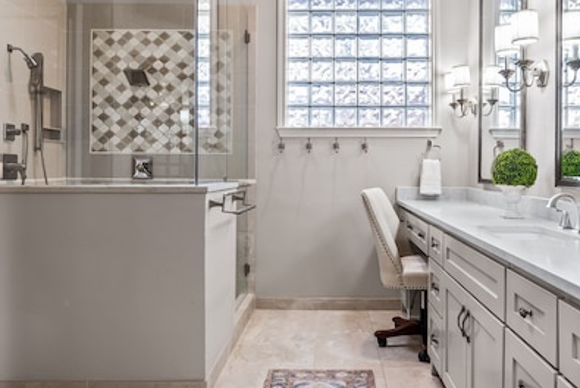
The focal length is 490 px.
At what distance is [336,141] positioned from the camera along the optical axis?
11.5 feet

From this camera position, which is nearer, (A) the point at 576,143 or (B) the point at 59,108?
(A) the point at 576,143

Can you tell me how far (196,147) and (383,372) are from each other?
4.78 feet

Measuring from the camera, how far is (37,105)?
110 inches

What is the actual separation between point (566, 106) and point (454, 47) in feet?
5.18

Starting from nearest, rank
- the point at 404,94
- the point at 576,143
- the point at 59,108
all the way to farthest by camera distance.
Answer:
the point at 576,143 < the point at 59,108 < the point at 404,94

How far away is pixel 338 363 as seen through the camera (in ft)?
8.50

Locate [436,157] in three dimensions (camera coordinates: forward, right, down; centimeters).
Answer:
(349, 108, -27)

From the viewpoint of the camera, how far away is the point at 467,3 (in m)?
3.42

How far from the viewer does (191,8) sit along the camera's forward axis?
8.54 ft

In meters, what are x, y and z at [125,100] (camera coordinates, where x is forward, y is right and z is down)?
(2.83, -0.93, -0.53)

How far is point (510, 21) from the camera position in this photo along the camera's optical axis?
96.0 inches

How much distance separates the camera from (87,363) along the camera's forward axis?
7.43 feet

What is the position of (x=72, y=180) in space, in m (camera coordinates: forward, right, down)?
(2.52, -1.07, -0.07)

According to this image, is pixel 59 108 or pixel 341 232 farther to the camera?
pixel 341 232

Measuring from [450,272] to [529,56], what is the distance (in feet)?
4.24

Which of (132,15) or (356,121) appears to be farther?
(356,121)

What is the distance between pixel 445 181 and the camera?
3501mm

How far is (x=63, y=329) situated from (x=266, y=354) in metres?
1.03

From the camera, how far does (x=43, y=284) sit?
2267 millimetres

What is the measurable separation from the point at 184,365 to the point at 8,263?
2.95 feet

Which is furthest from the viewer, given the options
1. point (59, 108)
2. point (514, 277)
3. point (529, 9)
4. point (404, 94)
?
point (404, 94)

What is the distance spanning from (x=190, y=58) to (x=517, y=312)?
2.04 metres
